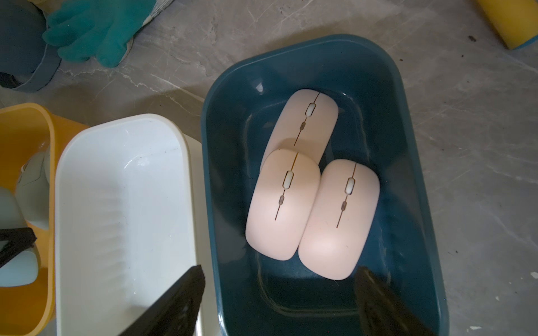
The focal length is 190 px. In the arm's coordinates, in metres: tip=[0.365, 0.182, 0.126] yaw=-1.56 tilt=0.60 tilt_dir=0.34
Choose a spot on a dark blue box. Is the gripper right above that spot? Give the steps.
Dark blue box: pixel (408, 174)
Spot straight below the gripper: (294, 235)
Error right in the image: about 0.087 m
Error up in the image: about 0.051 m
Image right, in the arm's axes = (cos(yaw), sin(yaw)) = (cos(-1.56), sin(-1.56)) = (0.011, -1.000)
Image up, in the arm's axes = (-sin(yaw), cos(yaw)) = (1.000, 0.011)
Move = error right * image right + error up * image up = 0.087 * (0.011, -1.000) + 0.051 * (1.000, 0.011) = (0.052, -0.086) m
Target = tip + move = (0.365, 0.182) + (0.052, -0.086) = (0.417, 0.096) m
Distance to move = sqrt(0.052^2 + (-0.086)^2) = 0.100 m
Lined up (within 0.02 m)? 0.100 >= 0.02, so no
